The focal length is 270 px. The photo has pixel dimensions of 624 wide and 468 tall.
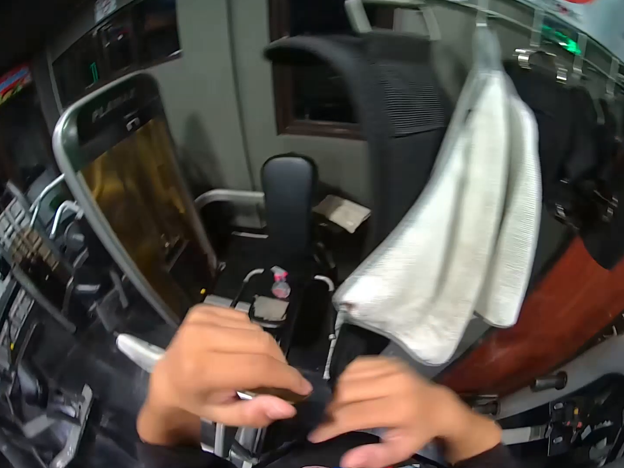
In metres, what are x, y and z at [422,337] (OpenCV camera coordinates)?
(0.130, 0.122, 0.280)

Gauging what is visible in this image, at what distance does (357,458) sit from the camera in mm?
137

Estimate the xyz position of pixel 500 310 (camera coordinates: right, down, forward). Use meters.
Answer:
(0.227, 0.091, 0.255)

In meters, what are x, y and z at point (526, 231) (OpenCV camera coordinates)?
(0.206, -0.005, 0.197)

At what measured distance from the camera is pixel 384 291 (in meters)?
0.23

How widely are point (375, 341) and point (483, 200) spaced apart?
223 mm

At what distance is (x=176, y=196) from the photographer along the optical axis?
4.713ft

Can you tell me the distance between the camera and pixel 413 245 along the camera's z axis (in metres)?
0.22

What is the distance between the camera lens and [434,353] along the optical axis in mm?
282

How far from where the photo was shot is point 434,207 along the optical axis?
0.675 feet

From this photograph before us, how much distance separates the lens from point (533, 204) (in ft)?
0.59

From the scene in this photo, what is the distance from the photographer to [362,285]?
22.7 cm

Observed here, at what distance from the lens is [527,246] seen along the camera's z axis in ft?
0.67
